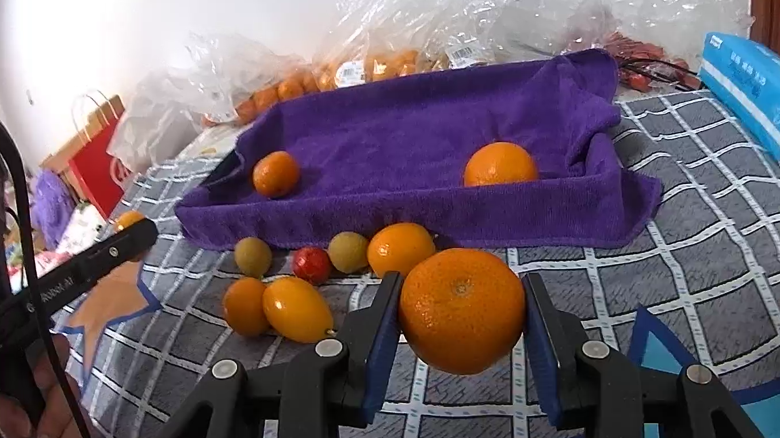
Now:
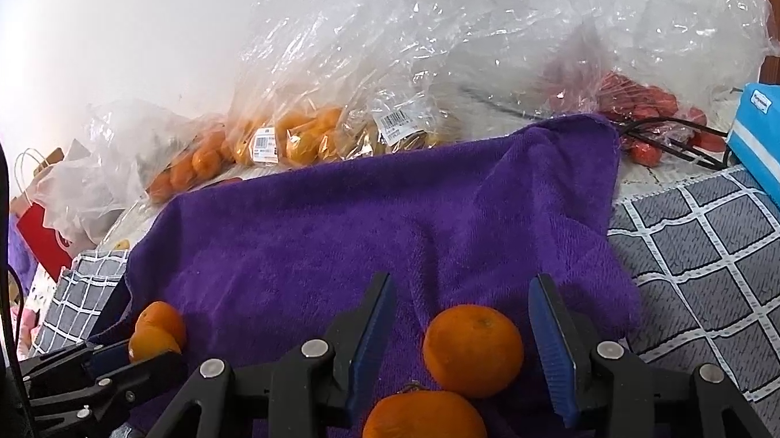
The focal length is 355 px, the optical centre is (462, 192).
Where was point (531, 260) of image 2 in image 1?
[558, 120]
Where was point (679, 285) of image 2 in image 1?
[656, 141]
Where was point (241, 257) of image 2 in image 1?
[343, 135]
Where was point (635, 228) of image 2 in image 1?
[627, 115]
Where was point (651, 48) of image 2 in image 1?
[647, 16]
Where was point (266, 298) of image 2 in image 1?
[370, 151]
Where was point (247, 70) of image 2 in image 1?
[339, 17]
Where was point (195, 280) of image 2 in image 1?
[300, 152]
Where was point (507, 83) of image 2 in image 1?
[542, 30]
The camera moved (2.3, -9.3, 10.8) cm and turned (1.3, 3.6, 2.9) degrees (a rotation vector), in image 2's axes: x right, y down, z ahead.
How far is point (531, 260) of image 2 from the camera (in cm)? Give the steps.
Same point in image 1: (558, 120)
Lens distortion: small
Corrected for the turn = (558, 120) rotated by (-1.3, -3.6, -2.9) degrees = (531, 125)
Shift in y = 125 - 260 = -135 px
Pixels from centre = 125 - 192 = -67 px
Depth = (focal length × move down - pixels from centre × move ahead) / shift = (355 × (-9.3) - (-67) × 10.8) / (-135) = (-3301.5 - (-723.6)) / (-135) = -2577.9 / (-135) = 19.1 cm
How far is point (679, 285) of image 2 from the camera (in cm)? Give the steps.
Same point in image 1: (656, 141)
Lens distortion: too large to triangulate
Depth by eye ≈ 15.8 cm
